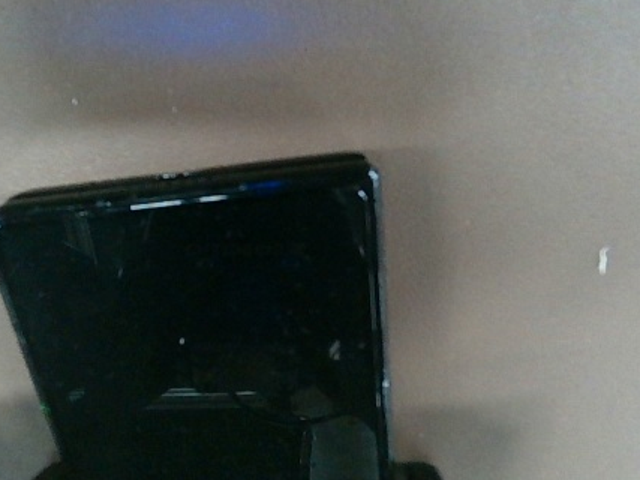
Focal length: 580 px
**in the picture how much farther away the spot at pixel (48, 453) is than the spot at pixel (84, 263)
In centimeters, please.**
2.9 centimeters.

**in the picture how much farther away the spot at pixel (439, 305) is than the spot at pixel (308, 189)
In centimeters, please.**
2.4 centimeters.

